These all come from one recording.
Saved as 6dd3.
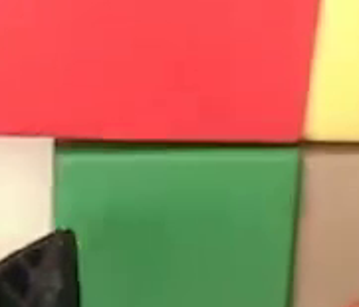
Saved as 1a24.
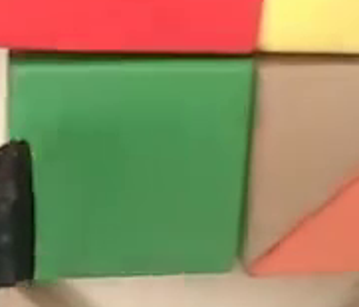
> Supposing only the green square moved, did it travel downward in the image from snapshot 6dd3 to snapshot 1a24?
No
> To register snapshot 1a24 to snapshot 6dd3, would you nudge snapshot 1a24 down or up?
Down
